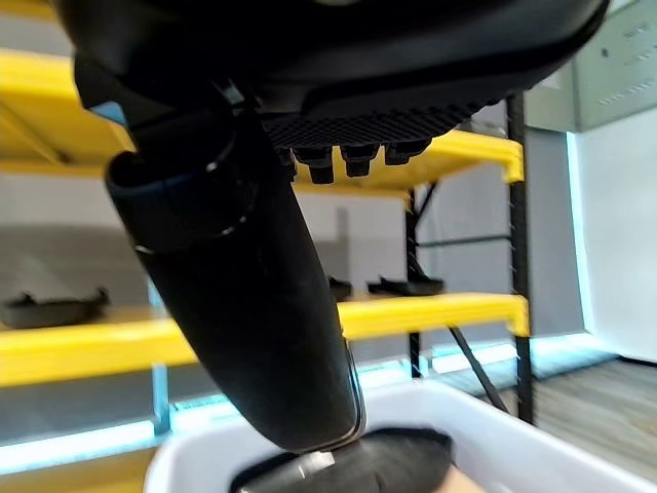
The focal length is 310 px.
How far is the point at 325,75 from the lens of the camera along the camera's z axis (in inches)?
1.93

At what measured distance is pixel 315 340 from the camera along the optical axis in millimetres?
77

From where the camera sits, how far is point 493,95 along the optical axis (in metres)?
0.057

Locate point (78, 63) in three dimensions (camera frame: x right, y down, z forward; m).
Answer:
(-0.040, -0.031, 0.049)

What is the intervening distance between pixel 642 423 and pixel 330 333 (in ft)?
5.606

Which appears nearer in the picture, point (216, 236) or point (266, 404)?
point (216, 236)

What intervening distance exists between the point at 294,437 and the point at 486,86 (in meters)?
0.097

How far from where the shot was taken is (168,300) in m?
0.066

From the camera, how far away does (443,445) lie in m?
0.422

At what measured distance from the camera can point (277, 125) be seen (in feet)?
0.215

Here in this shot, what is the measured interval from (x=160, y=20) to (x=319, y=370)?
0.076m

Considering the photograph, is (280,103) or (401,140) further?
(401,140)

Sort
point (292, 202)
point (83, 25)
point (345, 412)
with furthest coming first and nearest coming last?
1. point (345, 412)
2. point (292, 202)
3. point (83, 25)

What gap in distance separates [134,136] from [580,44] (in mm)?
73

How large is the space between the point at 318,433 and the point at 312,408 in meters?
0.012

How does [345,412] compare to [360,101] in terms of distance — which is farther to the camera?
[345,412]

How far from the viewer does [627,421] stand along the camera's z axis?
3.856 feet

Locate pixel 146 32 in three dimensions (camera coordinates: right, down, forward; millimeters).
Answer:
(-25, -30, 42)

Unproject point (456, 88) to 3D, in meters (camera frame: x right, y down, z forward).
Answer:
(0.022, -0.028, 0.053)

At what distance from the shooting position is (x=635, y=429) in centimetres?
111.1

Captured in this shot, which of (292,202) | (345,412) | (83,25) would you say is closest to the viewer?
(83,25)

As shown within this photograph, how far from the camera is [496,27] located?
1.65 inches
